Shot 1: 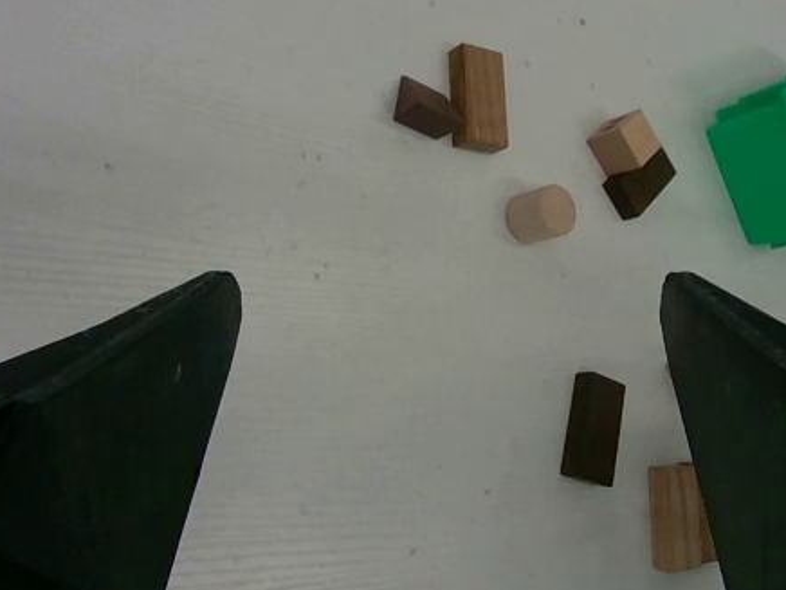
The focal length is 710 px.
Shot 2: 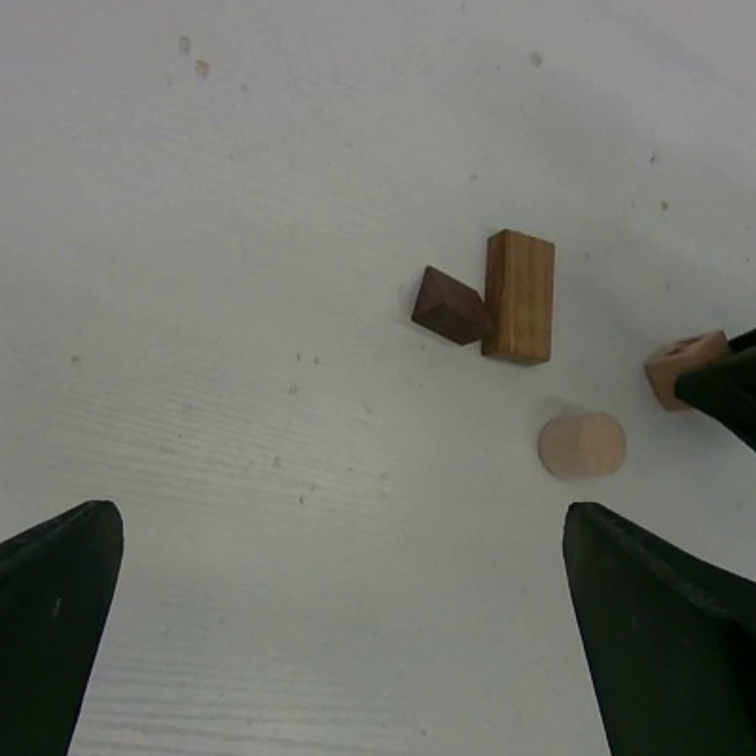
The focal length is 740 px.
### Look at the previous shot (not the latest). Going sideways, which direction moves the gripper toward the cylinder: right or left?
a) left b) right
b) right

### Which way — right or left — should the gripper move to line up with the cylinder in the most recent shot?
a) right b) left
a) right

